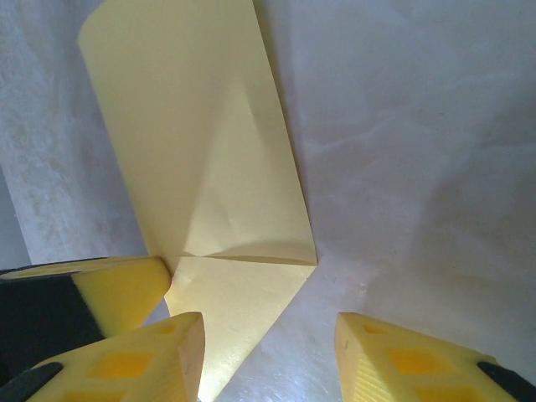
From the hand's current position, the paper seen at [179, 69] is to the left.
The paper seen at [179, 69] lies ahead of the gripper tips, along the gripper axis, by 7 centimetres.
